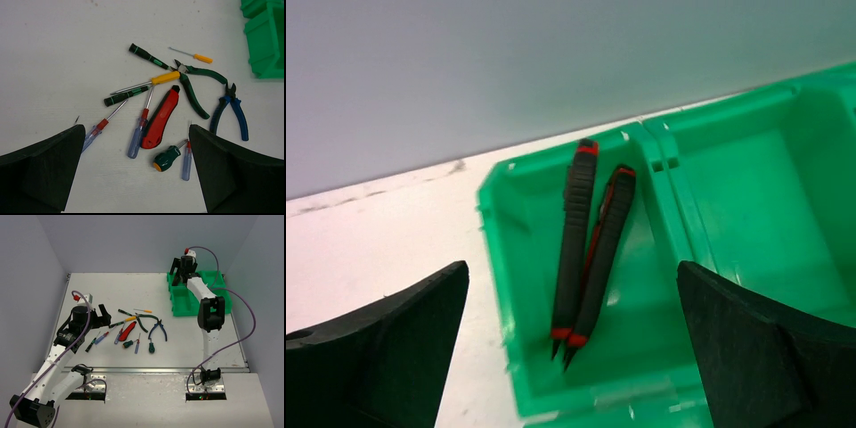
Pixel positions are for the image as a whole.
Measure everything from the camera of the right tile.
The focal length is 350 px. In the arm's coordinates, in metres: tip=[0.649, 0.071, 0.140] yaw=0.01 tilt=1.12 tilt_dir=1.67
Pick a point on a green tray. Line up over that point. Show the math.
Green tray: at (493, 250)
Going straight down, the gripper lands at: (597, 288)
Error right in the image ≈ -0.060 m
Error up in the image ≈ 0.022 m
Image right, in the arm's axes = (cos(yaw), sin(yaw)) = (cos(0.01), sin(0.01)) = (1.000, 0.010)
Image up, in the arm's axes = (-sin(yaw), cos(yaw)) = (-0.010, 1.000)
Move = error right × image right + error up × image up = -0.060 × (1.000, 0.010) + 0.022 × (-0.010, 1.000) = (-0.060, 0.021) m
Goal = tip + move = (0.649, 0.071) + (-0.060, 0.021) = (0.589, 0.092) m
Distance to move = √((-0.060)² + 0.021²) = 0.064 m
Lined up before moving (within 0.02 m)? 0.064 ≥ 0.02, so no
